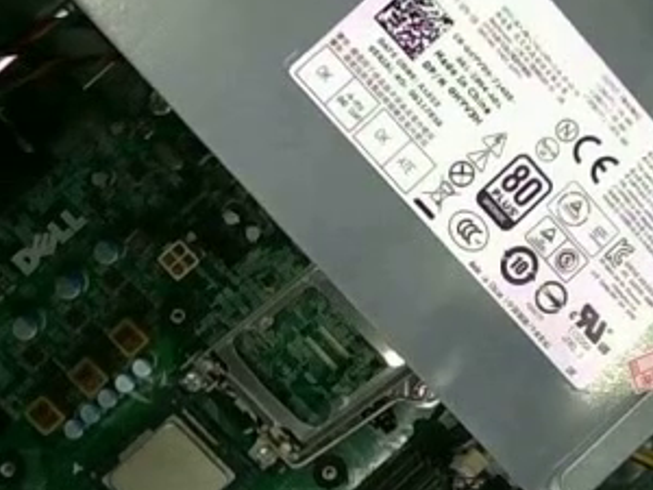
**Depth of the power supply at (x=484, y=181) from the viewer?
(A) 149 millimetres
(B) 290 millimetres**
(A)

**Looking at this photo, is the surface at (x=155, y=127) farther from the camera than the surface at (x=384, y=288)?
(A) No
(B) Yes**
(B)

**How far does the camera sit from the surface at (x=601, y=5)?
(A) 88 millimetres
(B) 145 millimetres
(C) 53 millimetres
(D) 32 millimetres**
(B)

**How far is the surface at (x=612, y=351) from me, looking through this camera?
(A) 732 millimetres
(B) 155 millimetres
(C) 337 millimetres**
(B)

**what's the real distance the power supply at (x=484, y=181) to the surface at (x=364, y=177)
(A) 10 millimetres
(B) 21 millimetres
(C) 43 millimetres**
(B)

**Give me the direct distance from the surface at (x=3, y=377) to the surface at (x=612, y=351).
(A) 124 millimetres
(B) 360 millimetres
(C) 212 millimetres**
(C)

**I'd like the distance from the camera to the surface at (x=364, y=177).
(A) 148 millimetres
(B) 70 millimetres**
(A)

